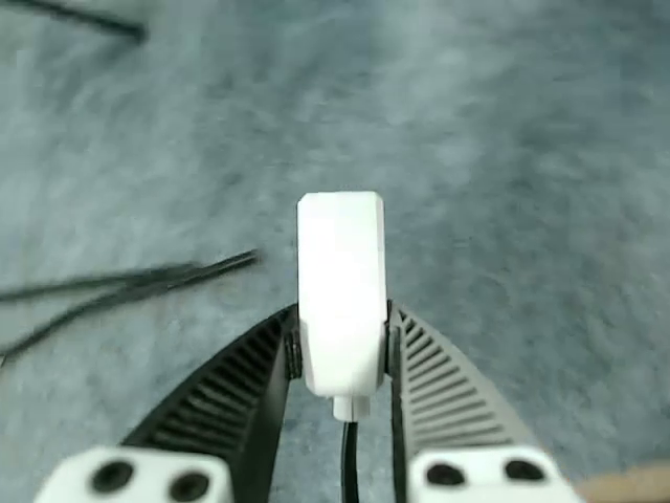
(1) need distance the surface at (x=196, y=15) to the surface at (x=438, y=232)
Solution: 0.113 m
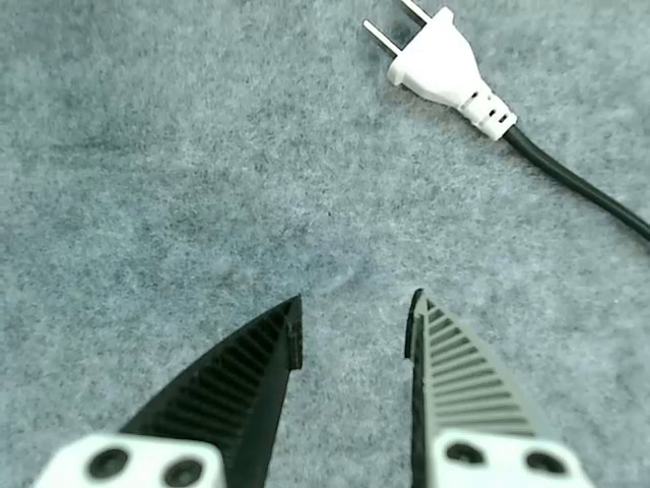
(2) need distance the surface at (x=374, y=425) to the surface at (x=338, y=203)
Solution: 0.071 m
